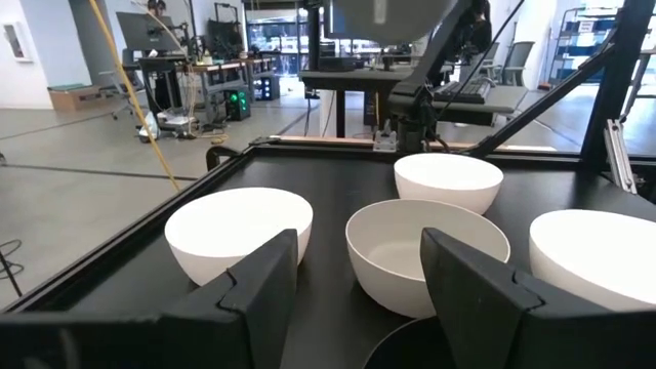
Check the distance from my fingertips to the white bowl at 227,223. (in m) Just the number.
0.351
